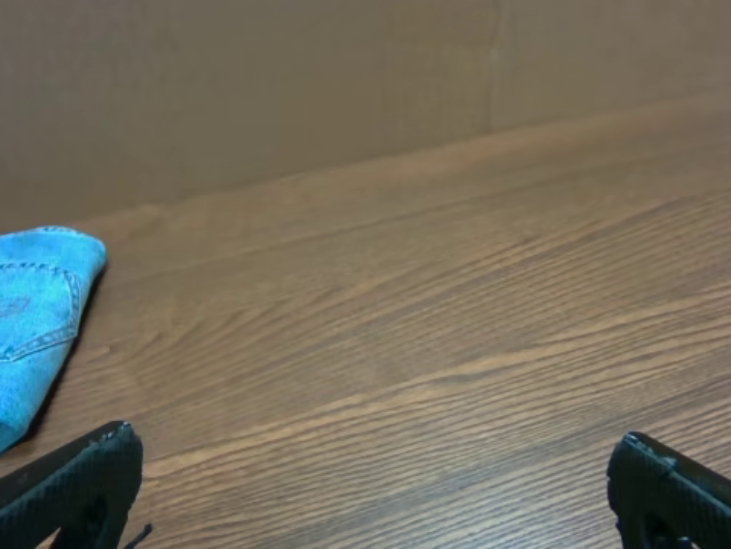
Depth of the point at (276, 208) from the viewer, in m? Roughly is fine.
Measured from the camera, the point at (276, 208) is 0.55 m away.
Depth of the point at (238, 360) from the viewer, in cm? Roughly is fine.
The camera is separated from the point at (238, 360) by 35 cm.
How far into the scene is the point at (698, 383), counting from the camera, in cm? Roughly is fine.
The depth of the point at (698, 383) is 30 cm.
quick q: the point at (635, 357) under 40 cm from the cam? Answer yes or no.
yes
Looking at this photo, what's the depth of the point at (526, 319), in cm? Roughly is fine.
Relative to the camera, the point at (526, 319) sits at a depth of 36 cm.
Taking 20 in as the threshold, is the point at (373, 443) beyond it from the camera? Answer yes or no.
no
